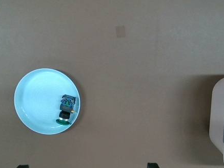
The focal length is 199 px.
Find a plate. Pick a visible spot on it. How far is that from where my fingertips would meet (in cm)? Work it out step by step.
Where the fingertips would meet: at (89, 167), depth: about 16.4 cm
Plate: at (31, 100), depth: about 56.2 cm
Ahead = object depth - fingertip depth = 56.2 - 16.4 = 39.8 cm
Right of the fingertips: about -18.9 cm
Down from the fingertips: about -3.9 cm
Straight-line distance = sqrt(ahead^2 + right^2 + down^2) = sqrt(39.8^2 + (-18.9)^2 + (-3.9)^2) = 44.2 cm
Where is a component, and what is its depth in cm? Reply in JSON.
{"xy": [66, 109], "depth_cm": 52.7}
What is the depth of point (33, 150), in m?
0.59
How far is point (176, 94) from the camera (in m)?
0.53
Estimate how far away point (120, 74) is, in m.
0.53
